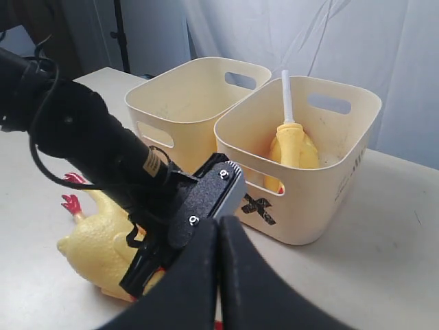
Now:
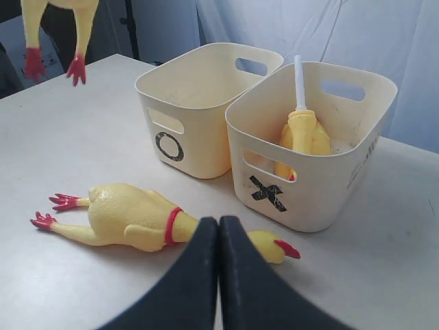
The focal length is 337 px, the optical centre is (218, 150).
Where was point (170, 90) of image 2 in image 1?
[160, 104]
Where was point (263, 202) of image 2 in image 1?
[253, 215]
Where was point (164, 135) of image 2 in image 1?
[154, 148]
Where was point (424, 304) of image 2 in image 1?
[413, 316]
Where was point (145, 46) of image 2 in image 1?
[136, 59]
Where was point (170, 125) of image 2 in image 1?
[160, 139]
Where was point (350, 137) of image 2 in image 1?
[338, 149]
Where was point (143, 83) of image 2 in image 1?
[132, 97]
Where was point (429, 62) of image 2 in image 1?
[412, 76]
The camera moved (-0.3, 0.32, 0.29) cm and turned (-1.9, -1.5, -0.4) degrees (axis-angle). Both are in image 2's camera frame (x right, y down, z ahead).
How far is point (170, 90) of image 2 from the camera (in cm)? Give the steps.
Match in image 1: (160, 104)
Lens distortion: small
Corrected for the turn = (160, 104) rotated by (1.9, 1.5, 0.4) degrees = (169, 92)
Shift in y = 92 - 90 = 2 px, too small to triangulate
Estimated depth ≈ 62.1 cm
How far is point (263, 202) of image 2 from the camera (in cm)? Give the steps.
Match in image 1: (253, 215)
Lens distortion: small
Corrected for the turn = (253, 215) rotated by (1.9, 1.5, 0.4) degrees = (261, 204)
Shift in x = 261 - 263 = -2 px, too small to triangulate
Estimated depth ≈ 46.3 cm
